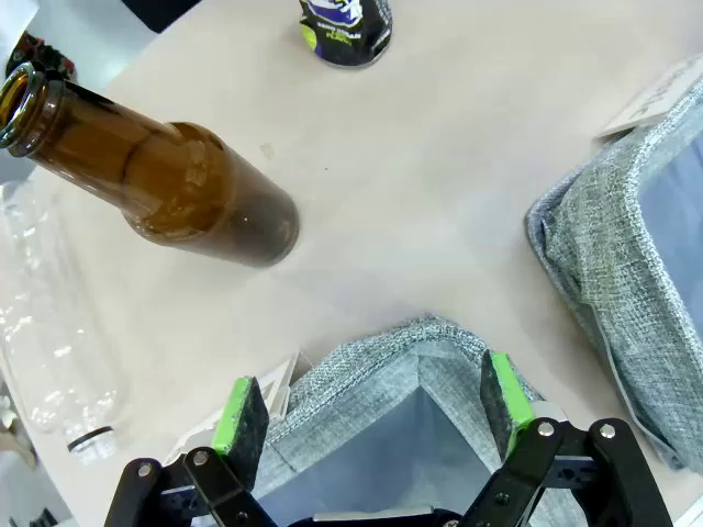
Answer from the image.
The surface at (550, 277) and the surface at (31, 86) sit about 264 millimeters from each other.
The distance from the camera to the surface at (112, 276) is 277 millimeters.
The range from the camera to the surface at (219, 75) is 279 millimeters.
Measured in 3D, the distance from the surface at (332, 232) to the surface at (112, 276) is 181 millimeters.
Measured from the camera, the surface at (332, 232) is 252 millimeters away.
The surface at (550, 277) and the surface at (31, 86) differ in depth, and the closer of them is the surface at (31, 86).
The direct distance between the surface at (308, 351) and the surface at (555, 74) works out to 260 millimeters.
